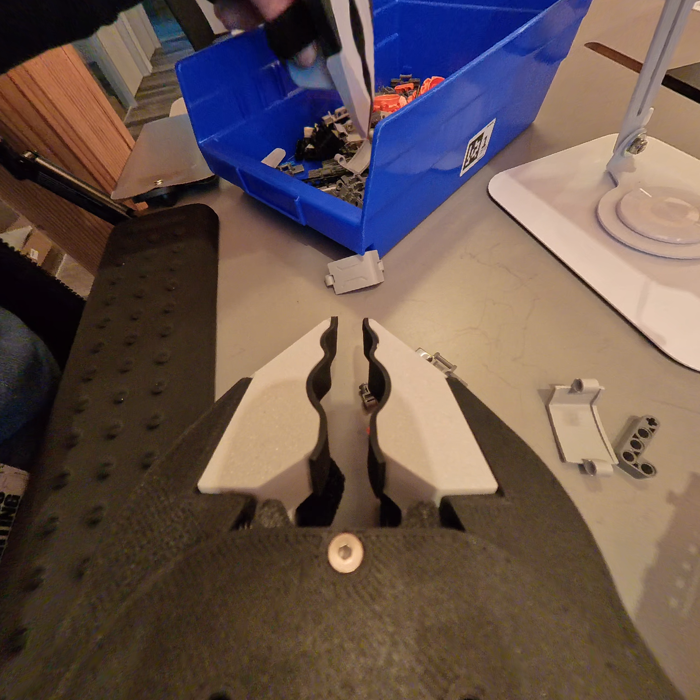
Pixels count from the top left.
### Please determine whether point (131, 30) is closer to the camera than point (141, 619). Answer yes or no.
No.

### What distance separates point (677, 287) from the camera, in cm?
19.5

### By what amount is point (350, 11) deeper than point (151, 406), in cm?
3.7

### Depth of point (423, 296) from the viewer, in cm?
22.1

